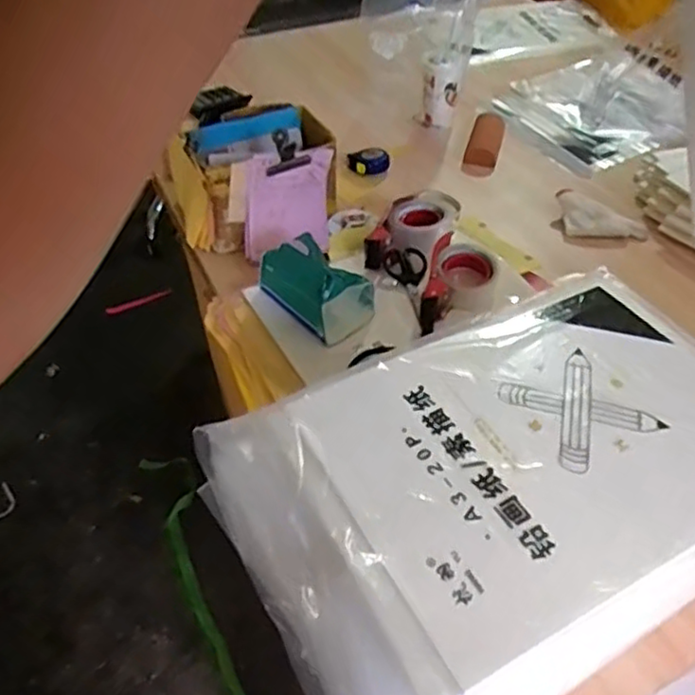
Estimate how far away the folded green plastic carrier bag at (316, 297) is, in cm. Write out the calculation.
Edge pixels: (271, 249), (363, 329)
Actual span ~ 17.0 cm
Apparent span = sqrt((363 - 271)**2 + (329 - 249)**2) = 122 px
Focal length ~ 680 px
Depth = focal length * actual span / apparent span = 680 * 17.0 / 122 = 94.8 cm
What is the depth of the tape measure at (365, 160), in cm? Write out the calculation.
Edge pixels: (346, 162), (390, 160)
Actual span ~ 8.2 cm
Apparent span = sqrt((390 - 346)**2 + (162 - 160)**2) = 44 px
Depth = focal length * actual span / apparent span = 680 * 8.2 / 44 = 126.7 cm
